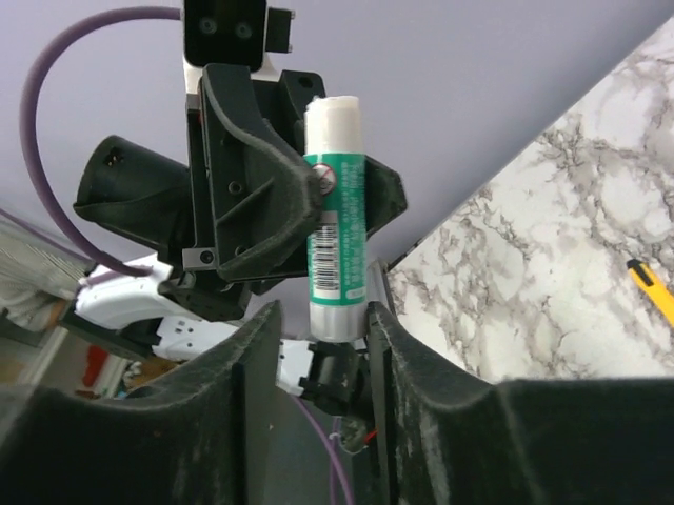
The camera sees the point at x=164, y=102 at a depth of 60cm.
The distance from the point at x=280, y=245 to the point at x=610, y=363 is 39cm.
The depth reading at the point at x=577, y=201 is 51cm.
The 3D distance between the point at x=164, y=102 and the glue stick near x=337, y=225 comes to 58cm.
